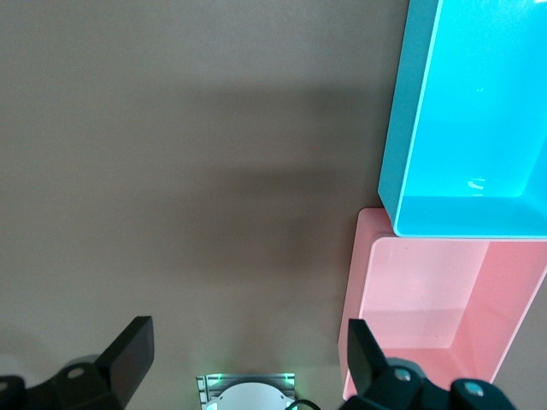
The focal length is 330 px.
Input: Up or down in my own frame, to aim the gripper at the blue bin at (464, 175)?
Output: up
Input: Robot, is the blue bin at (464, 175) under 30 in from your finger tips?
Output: yes
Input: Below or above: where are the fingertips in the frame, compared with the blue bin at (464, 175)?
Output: below
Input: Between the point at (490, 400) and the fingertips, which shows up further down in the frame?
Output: the point at (490, 400)
